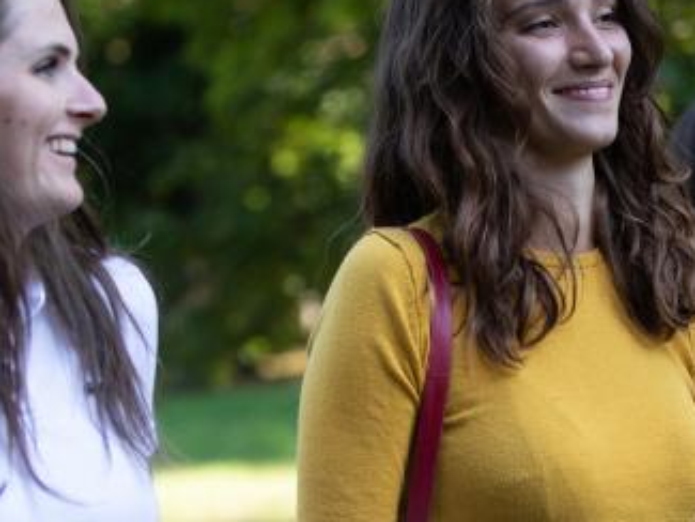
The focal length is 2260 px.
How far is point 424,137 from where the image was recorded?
3.08m

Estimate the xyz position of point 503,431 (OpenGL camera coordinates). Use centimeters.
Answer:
(20, -22, -289)

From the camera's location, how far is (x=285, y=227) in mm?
14418

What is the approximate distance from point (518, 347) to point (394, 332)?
0.17m

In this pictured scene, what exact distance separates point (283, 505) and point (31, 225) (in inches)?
651

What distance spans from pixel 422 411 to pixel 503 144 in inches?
16.6

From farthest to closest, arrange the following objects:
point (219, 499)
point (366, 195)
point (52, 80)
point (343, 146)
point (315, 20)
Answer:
point (219, 499) → point (343, 146) → point (315, 20) → point (366, 195) → point (52, 80)

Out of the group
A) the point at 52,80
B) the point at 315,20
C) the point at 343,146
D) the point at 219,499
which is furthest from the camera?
the point at 219,499

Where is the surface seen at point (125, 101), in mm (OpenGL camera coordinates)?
(-3696, 2647, -37535)

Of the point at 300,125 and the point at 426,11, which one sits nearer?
the point at 426,11

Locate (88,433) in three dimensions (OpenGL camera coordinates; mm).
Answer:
(-305, -203, -2669)

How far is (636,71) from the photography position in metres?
3.28

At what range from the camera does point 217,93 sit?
14083mm

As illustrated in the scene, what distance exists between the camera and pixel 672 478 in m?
3.00

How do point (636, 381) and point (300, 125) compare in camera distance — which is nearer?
point (636, 381)

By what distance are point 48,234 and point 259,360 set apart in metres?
13.5

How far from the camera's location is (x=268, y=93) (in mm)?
14132

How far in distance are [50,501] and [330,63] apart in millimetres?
11413

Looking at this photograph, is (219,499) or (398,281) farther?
(219,499)

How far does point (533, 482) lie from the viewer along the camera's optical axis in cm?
287

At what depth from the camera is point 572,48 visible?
10.0 ft

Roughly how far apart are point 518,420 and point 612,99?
0.48m

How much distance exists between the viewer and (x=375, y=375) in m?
2.90
